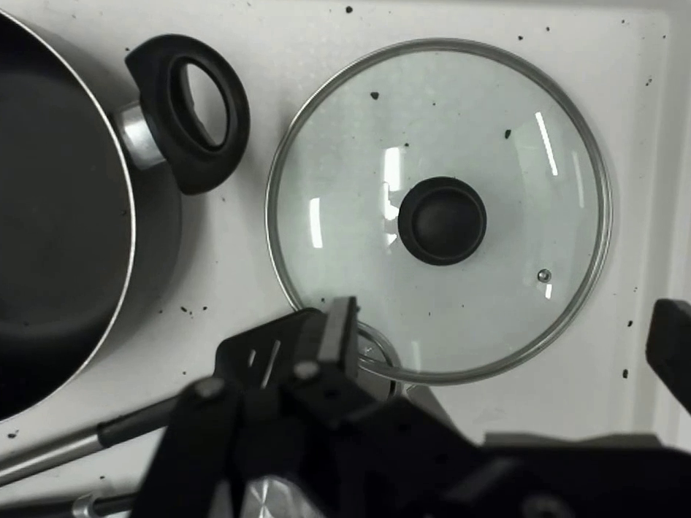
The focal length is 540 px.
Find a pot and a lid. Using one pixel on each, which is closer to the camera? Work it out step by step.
Pot: pixel (57, 214), depth ≈ 39.0 cm
Lid: pixel (440, 192), depth ≈ 34.8 cm
Depths: 34.8 < 39.0
Answer: lid
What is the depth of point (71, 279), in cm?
39.6
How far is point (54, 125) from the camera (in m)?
0.38
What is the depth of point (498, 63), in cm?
38.0
